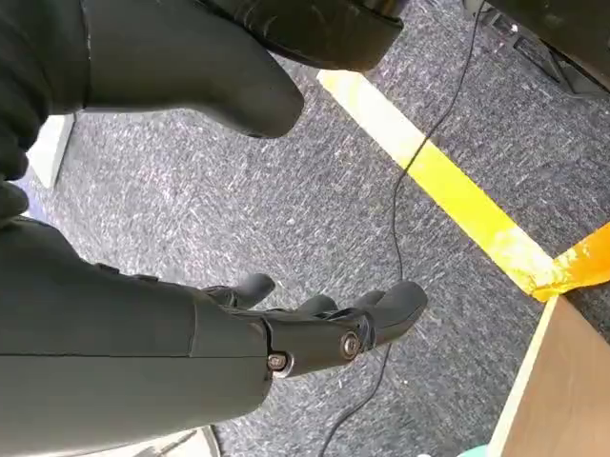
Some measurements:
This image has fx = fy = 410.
- distance from the point at 122,160 to the point at 217,248 (cm): 29.6
- the point at 140,142 → the point at 404,66 length (cm): 53.3
- closer one (the point at 502,266, the point at 122,160): point at 502,266
